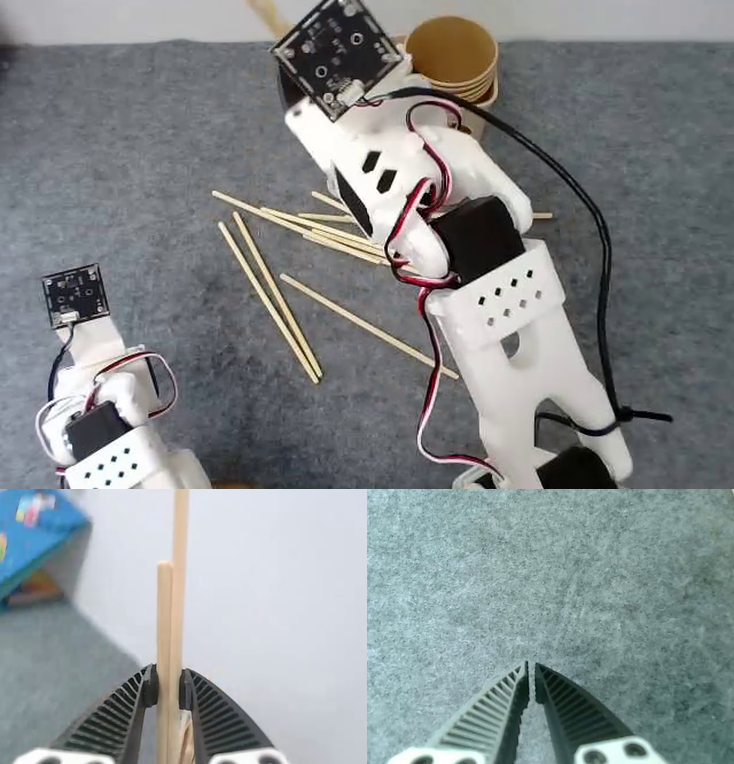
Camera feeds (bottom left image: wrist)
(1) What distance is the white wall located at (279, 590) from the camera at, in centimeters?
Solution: Somewhere near 36.3 centimeters.
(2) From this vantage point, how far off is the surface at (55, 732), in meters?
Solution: I'd say 0.373 meters.
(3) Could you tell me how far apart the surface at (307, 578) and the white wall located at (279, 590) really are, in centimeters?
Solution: roughly 3.8 centimeters
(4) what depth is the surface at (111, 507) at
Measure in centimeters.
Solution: It's 47.6 centimeters away.
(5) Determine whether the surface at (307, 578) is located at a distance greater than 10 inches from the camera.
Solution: yes
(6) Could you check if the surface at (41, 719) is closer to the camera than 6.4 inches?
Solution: no
